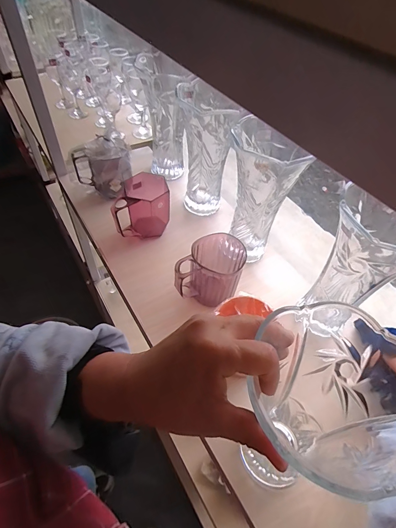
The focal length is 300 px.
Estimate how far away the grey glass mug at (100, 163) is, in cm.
60.0
